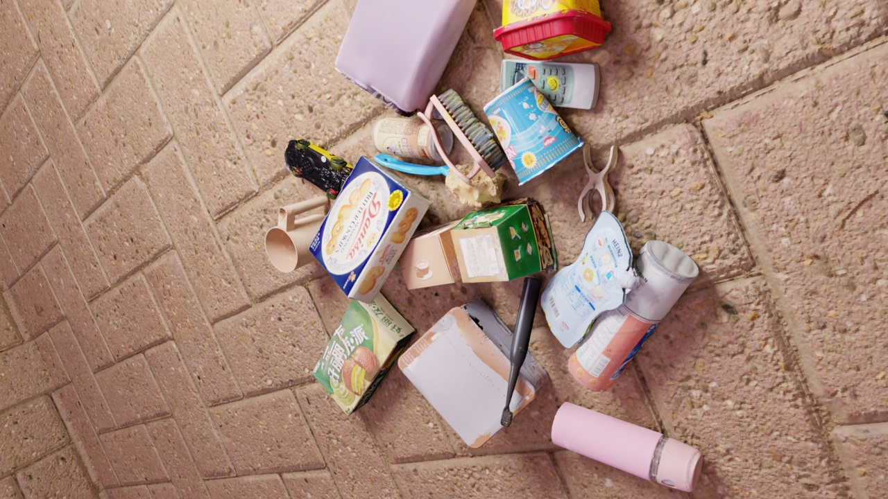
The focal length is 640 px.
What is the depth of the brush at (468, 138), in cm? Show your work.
Edge pixels: (434, 95), (491, 178)
Actual size across the line of sight ≈ 13.7 cm
Size in the image = sqrt((491 - 434)^2 + (178 - 95)^2) = 101 px
Depth = focal length * actual size / size in the image = 640 * 13.7 / 101 = 86.8 cm
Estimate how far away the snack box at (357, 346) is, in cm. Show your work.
Edge pixels: (393, 305), (328, 394)
Actual size across the line of sight ≈ 20.2 cm
Size in the image = sqrt((393 - 328)^2 + (394 - 305)^2) = 110 px
Depth = focal length * actual size / size in the image = 640 * 20.2 / 110 = 117.5 cm
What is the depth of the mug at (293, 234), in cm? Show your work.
Edge pixels: (304, 200), (286, 273)
Actual size across the line of sight ≈ 13.3 cm
Size in the image = sqrt((304 - 286)^2 + (273 - 200)^2) = 75 px
Depth = focal length * actual size / size in the image = 640 * 13.3 / 75 = 113.5 cm
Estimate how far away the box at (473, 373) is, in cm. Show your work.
Edge pixels: (437, 321), (519, 412)
Actual size across the line of sight ≈ 18.5 cm
Size in the image = sqrt((519 - 437)^2 + (412 - 321)^2) = 122 px
Depth = focal length * actual size / size in the image = 640 * 18.5 / 122 = 97.0 cm
